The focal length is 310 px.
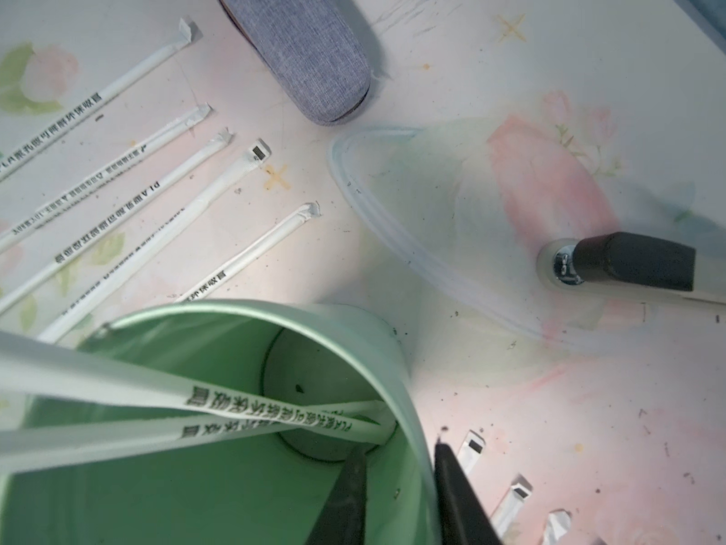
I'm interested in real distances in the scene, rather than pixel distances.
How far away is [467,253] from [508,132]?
0.10 meters

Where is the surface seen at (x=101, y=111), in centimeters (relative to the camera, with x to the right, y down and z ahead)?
(-20.0, -11.5, 26.4)

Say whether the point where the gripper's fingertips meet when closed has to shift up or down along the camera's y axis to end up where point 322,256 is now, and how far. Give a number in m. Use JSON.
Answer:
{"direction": "up", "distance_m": 0.064}

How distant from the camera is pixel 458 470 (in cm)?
7.8

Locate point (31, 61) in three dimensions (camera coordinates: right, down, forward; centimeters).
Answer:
(-25.4, -15.2, 27.2)

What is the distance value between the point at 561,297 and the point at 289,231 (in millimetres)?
213

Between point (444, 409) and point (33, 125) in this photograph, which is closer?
point (444, 409)

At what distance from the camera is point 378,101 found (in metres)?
0.25

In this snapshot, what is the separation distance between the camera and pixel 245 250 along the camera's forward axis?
24.2 centimetres

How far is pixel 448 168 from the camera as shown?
0.781 feet

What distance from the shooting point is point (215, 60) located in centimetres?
26.1

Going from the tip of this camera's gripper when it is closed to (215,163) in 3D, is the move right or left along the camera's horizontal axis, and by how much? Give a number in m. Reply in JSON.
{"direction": "left", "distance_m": 0.122}

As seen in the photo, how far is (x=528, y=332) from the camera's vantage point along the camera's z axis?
0.22m

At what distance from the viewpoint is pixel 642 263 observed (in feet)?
0.53

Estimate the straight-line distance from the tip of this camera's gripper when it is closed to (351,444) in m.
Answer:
0.13

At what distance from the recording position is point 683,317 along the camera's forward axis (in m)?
0.21

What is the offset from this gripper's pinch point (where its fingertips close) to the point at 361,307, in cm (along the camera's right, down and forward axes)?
(-1.0, -2.9, 14.0)

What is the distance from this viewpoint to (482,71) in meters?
0.24

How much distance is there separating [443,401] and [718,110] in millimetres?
315

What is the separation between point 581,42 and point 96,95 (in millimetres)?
388

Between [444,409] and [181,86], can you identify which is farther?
[181,86]

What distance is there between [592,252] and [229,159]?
26.2cm

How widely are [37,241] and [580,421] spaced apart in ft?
1.40

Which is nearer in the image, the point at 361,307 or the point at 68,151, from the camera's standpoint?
the point at 361,307

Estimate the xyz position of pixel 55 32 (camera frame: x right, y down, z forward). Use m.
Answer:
(-0.238, -0.174, 0.273)
